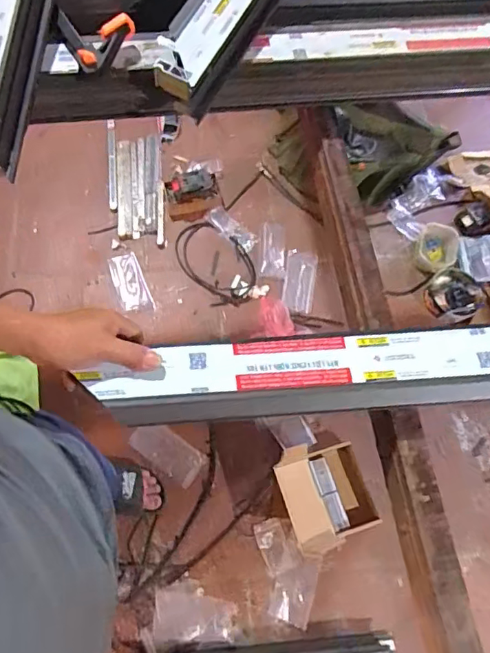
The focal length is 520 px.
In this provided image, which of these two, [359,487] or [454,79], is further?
[359,487]

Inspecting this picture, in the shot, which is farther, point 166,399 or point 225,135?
point 225,135

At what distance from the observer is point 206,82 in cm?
59.4

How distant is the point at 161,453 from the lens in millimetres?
1348

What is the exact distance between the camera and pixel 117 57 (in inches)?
24.60

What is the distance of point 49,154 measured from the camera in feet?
5.160

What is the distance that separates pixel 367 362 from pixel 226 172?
125.3cm

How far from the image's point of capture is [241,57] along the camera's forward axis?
2.087 feet

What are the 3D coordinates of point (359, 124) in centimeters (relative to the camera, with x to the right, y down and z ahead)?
(36.2, -64.7, 162.1)

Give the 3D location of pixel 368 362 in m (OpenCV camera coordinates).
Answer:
(0.129, 0.035, 0.574)

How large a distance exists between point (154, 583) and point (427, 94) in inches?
46.09

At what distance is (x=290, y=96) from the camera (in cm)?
69.3

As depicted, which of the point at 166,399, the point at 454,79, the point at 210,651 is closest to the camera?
the point at 166,399

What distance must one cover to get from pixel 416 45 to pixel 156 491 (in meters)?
1.109

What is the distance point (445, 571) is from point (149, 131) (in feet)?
4.817

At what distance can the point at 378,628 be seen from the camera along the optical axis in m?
1.304

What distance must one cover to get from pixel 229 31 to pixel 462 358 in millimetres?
465

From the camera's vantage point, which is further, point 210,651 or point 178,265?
point 178,265

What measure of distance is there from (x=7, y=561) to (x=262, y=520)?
107.3 cm

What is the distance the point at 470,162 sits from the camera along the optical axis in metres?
1.743

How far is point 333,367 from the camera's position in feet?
1.865

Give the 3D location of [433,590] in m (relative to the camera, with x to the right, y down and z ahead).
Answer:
(0.179, 0.250, 0.560)

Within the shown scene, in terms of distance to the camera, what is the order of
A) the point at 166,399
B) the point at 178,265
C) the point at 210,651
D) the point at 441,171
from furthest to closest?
the point at 441,171 → the point at 178,265 → the point at 210,651 → the point at 166,399
